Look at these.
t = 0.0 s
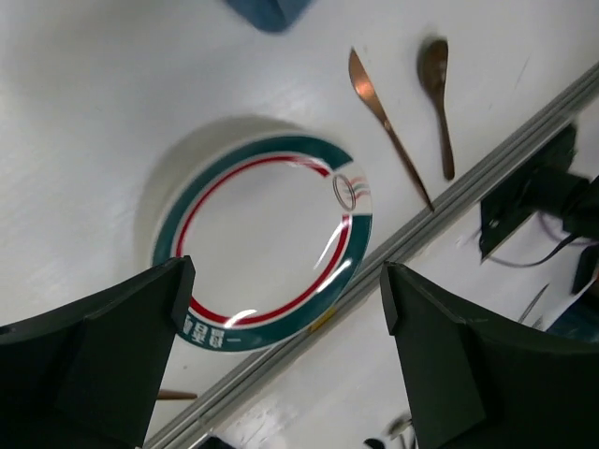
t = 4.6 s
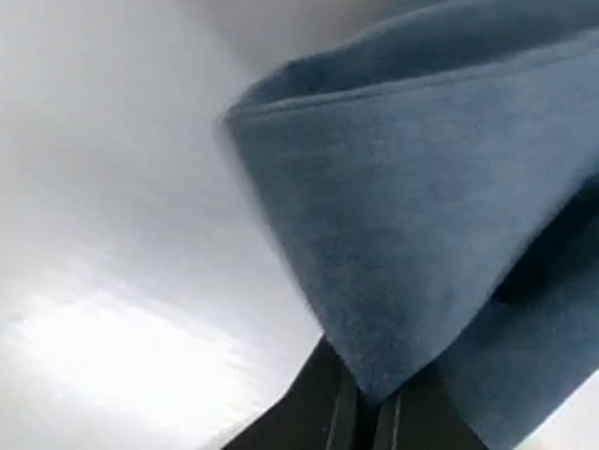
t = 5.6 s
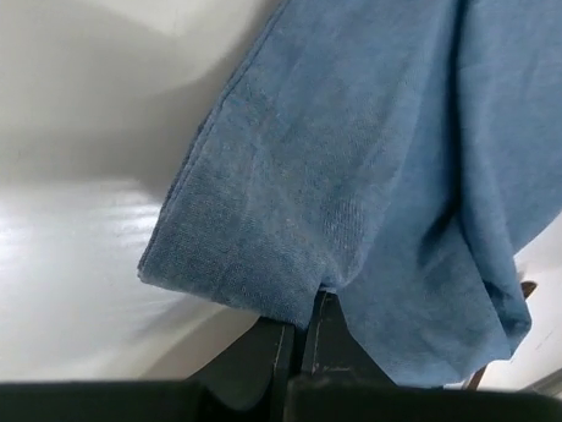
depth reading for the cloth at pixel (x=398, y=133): 0.17 meters
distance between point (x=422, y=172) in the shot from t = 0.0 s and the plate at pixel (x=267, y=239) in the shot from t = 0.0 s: 0.19 meters
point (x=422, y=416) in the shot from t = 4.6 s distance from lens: 0.10 meters
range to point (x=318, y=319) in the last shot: 0.11 meters
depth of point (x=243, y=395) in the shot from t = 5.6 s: 0.07 meters
